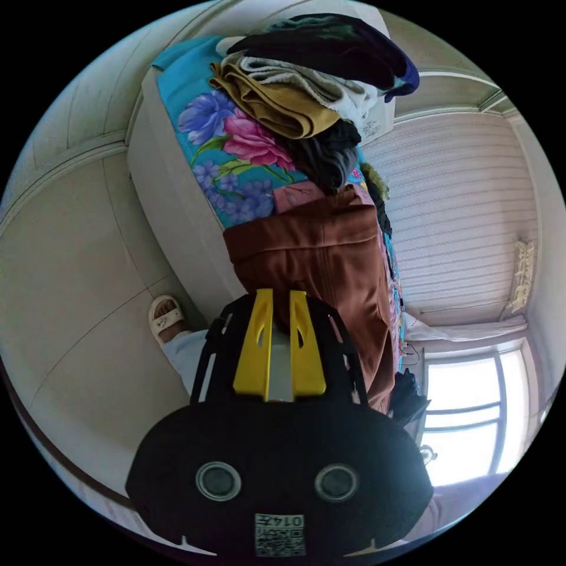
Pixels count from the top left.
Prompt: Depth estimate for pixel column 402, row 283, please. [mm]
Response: Roughly 2333 millimeters.

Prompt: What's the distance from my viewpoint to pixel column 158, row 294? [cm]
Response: Roughly 57.0 centimeters.

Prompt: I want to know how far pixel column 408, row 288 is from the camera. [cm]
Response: Roughly 230.0 centimeters.

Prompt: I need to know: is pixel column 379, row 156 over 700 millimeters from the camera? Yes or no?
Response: Yes.

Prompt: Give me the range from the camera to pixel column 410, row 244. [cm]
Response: Roughly 198.1 centimeters.

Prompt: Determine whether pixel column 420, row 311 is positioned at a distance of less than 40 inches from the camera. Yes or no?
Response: No.

